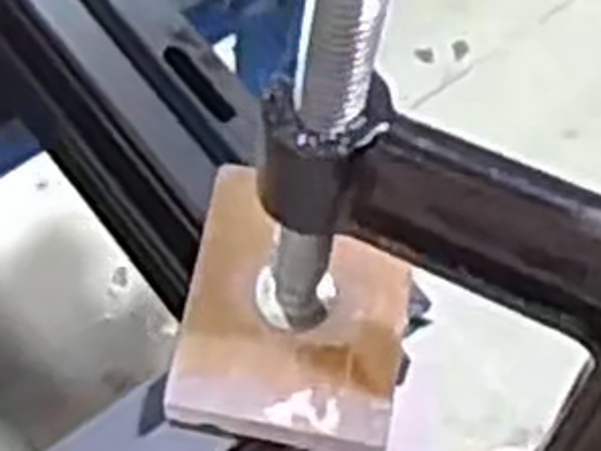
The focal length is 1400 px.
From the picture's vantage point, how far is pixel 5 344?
1369mm

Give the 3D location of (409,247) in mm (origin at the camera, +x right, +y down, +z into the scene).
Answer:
(25, 5, 330)

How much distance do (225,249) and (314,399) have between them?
0.052 metres

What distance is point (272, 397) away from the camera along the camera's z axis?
14.96 inches

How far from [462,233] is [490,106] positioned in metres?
1.207

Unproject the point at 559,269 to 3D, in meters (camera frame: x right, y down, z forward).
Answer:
(0.058, 0.010, 0.321)

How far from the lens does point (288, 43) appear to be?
65.4 centimetres

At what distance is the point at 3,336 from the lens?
1373 millimetres

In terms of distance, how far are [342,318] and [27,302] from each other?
102.5cm

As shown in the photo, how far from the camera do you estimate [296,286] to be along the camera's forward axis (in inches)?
15.30

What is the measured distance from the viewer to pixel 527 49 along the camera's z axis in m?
1.546

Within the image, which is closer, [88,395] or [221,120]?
[221,120]

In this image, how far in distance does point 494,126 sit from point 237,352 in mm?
1149

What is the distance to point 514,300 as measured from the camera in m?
0.328

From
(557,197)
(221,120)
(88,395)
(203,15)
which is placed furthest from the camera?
(88,395)

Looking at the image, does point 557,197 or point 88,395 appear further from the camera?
point 88,395

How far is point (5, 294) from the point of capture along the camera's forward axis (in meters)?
1.369

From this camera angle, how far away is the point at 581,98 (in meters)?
1.528

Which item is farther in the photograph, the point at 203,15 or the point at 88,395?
the point at 88,395

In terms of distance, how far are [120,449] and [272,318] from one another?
0.059 m

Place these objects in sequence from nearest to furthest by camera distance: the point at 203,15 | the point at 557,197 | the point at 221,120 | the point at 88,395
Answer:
1. the point at 557,197
2. the point at 221,120
3. the point at 203,15
4. the point at 88,395

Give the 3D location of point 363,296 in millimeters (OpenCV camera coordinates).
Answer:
(17, 20, 392)
